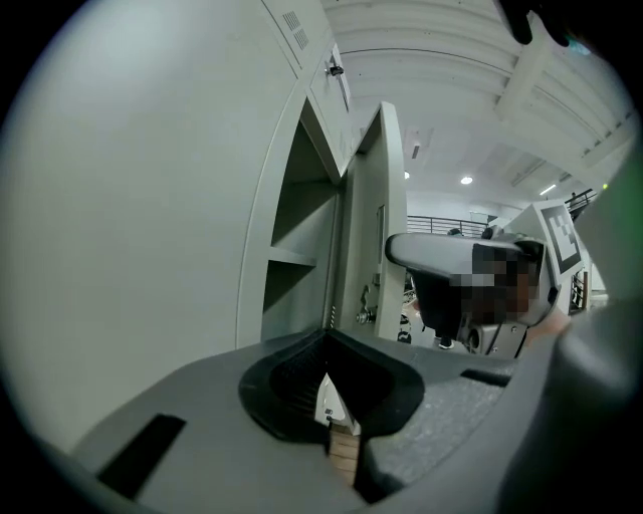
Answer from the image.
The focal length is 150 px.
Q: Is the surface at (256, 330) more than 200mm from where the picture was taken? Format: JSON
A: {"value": false}
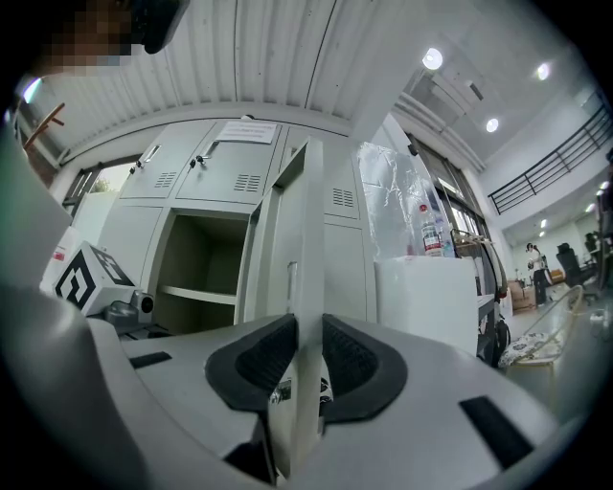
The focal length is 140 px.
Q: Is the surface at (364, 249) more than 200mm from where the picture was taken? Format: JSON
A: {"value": true}
